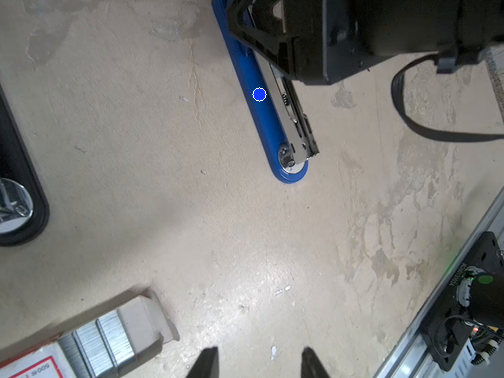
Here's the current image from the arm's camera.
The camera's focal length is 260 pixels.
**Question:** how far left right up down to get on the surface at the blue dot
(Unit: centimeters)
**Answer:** Jog 0.5 centimeters to the right and 7.7 centimeters up.

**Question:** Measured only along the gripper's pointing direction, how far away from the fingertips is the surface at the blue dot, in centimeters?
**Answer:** That'd be 17.2 centimeters.

